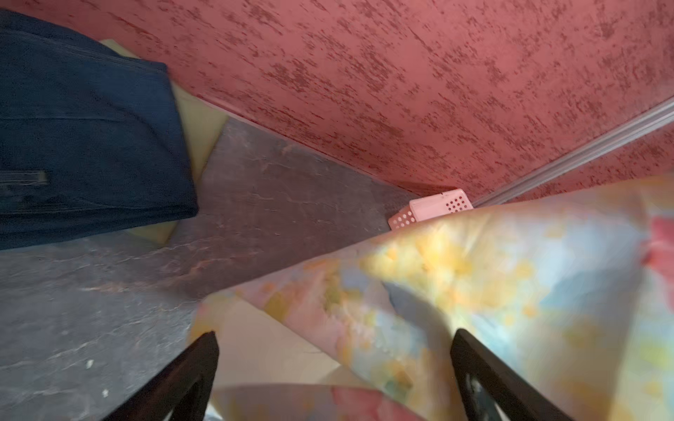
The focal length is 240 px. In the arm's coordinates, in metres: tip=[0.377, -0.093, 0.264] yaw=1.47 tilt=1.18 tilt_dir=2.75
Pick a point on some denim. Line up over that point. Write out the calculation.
Denim: at (94, 160)
Going straight down, the gripper lands at: (203, 372)
Error right in the picture ≈ -0.161 m
Error up in the picture ≈ 0.160 m
Picture right, in the arm's axes = (cos(yaw), sin(yaw)) = (cos(1.47), sin(1.47)) = (0.101, 0.995)
Picture up, in the arm's axes = (-sin(yaw), cos(yaw)) = (-0.995, 0.101)
Move = error right * picture right + error up * picture up = -0.161 * (0.101, 0.995) + 0.160 * (-0.995, 0.101) = (-0.175, -0.144) m
Goal = tip + move = (0.377, -0.093) + (-0.175, -0.144) = (0.202, -0.237) m
Length of the move = sqrt((-0.175)^2 + (-0.144)^2) = 0.227 m
Lined up already (within 0.02 m)? 0.227 >= 0.02, so no
